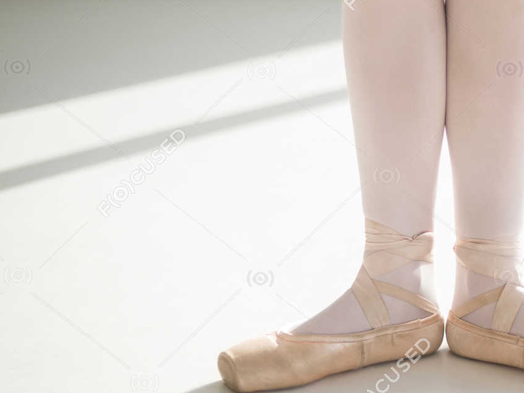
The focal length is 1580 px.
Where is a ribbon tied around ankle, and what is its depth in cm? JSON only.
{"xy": [385, 262], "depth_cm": 155.7}
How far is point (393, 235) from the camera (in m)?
1.550
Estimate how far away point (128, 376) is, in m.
1.558
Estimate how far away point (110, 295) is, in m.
1.744
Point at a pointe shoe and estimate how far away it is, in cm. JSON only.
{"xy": [344, 348], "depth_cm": 154.0}
